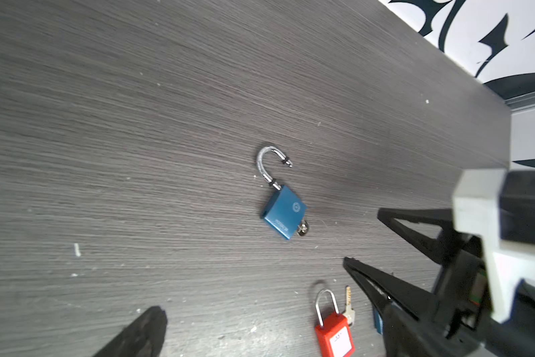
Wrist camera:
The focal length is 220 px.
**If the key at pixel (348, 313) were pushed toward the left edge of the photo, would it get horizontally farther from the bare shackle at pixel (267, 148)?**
no

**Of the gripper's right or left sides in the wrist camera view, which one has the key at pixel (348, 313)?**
right

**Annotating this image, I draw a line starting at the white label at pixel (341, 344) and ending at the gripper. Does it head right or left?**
left

